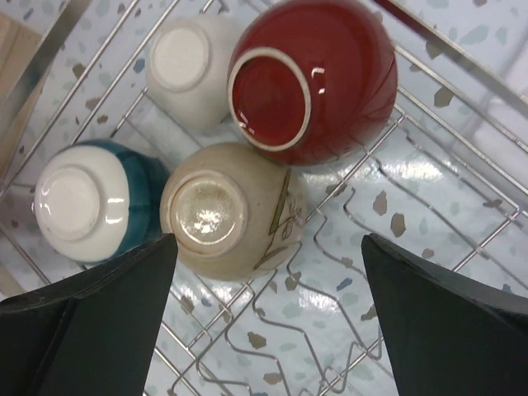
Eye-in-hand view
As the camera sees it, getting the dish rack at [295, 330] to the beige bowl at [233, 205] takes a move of 4.7 cm left, 11.6 cm up and 8.7 cm back.
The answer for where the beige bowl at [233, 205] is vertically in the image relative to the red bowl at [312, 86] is down.
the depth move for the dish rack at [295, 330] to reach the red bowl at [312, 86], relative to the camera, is closer
